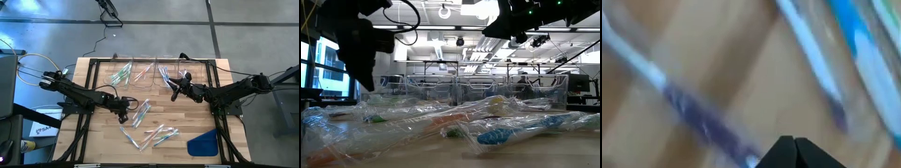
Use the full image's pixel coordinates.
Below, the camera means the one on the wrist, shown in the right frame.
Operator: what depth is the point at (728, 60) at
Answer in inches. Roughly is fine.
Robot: approximately 6 in
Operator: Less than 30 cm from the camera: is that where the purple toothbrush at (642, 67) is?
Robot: yes
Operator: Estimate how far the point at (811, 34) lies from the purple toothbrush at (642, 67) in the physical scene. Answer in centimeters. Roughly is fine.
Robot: approximately 8 cm
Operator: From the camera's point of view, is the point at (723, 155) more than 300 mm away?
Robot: no
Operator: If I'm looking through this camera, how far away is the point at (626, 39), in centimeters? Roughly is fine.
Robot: approximately 14 cm
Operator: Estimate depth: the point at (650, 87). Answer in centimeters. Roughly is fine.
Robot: approximately 14 cm
